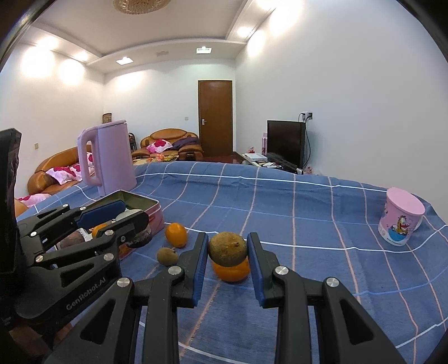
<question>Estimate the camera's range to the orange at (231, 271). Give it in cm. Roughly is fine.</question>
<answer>18</answer>
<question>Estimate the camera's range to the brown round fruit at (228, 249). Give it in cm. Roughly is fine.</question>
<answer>10</answer>
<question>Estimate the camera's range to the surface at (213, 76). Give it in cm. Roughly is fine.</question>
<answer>365</answer>
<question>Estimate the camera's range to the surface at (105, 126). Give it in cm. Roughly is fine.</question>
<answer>36</answer>
